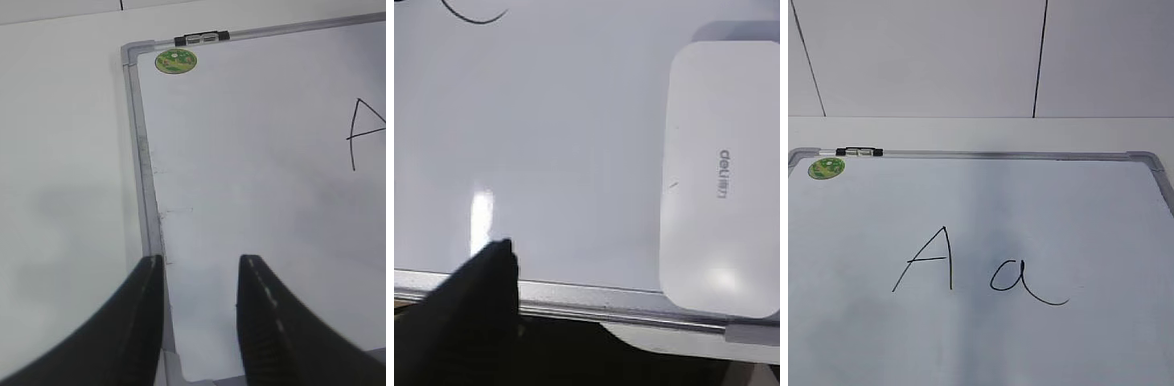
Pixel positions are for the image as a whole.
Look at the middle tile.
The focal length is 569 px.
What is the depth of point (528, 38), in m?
0.346
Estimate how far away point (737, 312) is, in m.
0.265
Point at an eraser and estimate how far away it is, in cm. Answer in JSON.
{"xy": [730, 176], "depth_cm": 26.6}
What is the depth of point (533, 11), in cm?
34.7
